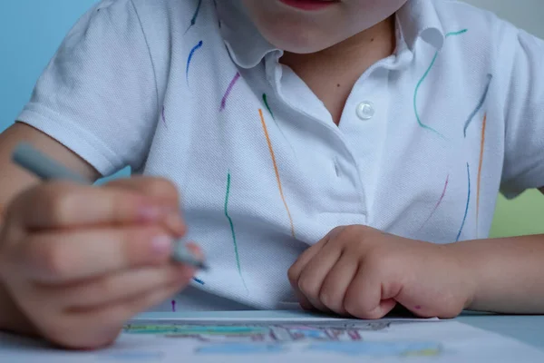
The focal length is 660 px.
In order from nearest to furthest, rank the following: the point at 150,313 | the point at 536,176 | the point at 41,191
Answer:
the point at 41,191
the point at 150,313
the point at 536,176

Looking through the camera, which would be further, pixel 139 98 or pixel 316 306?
pixel 139 98

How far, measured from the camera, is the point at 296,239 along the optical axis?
49 cm

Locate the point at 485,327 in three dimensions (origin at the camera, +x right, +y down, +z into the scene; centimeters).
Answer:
(12, 8, 36)

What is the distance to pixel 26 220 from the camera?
0.72 ft

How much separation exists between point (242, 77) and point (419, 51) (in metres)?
0.15

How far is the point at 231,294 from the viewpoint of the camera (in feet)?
1.60

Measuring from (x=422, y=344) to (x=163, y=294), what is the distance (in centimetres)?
13

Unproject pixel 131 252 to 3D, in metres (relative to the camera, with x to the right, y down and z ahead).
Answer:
(-0.04, 0.02, 0.21)

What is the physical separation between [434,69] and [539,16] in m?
0.46

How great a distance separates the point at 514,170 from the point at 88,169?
371 mm

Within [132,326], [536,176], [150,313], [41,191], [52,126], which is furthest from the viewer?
[536,176]

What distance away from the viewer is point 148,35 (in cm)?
51

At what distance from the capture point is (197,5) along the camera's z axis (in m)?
0.53

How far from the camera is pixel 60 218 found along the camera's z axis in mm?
205

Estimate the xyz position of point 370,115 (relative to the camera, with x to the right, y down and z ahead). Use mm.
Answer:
(75, -50, 497)

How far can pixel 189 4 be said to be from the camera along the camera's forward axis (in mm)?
527

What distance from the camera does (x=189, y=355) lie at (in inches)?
10.0

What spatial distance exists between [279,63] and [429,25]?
0.12 m

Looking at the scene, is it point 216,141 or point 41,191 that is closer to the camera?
point 41,191

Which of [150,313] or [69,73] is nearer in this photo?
[150,313]

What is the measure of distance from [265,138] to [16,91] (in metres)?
0.49

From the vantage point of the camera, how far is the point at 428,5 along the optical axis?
1.75 ft
